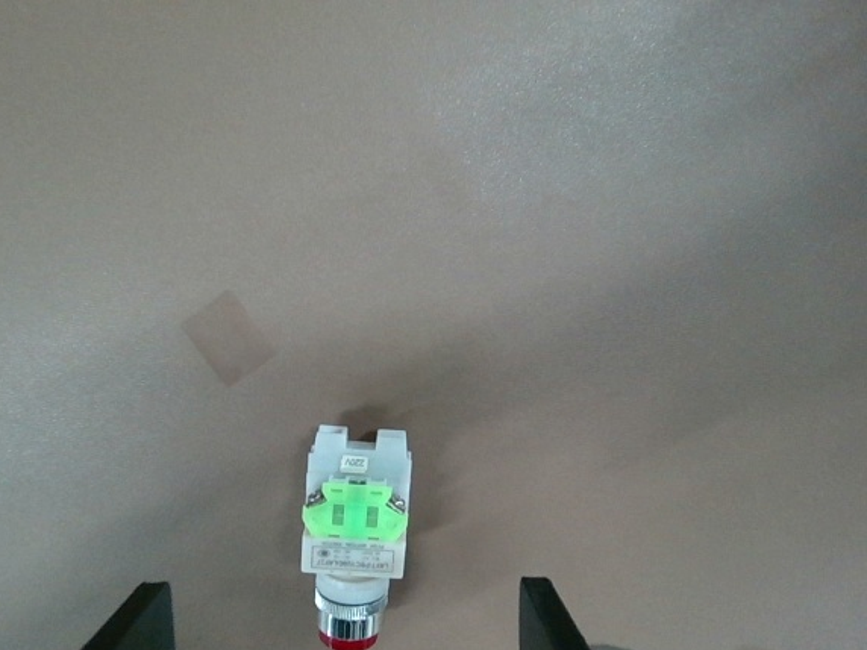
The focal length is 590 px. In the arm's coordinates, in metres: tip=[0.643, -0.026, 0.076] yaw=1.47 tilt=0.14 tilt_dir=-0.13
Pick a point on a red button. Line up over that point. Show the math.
Red button: pixel (353, 531)
Where the gripper would land: (356, 529)
Error right in the picture ≈ -0.001 m
Error up in the picture ≈ -0.001 m
Picture right, in the arm's axes = (cos(yaw), sin(yaw)) = (cos(1.47), sin(1.47)) = (0.101, 0.995)
Picture up, in the arm's axes = (-sin(yaw), cos(yaw)) = (-0.995, 0.101)
Move = error right * picture right + error up * picture up = -0.001 * (0.101, 0.995) + (-0.001) * (-0.995, 0.101) = (0.001, -0.001) m
Goal = tip + move = (0.643, -0.026) + (0.001, -0.001) = (0.644, -0.027) m
Distance to move = sqrt(0.001^2 + (-0.001)^2) = 0.001 m
Lined up before moving (within 0.02 m)? 0.001 < 0.02, so yes
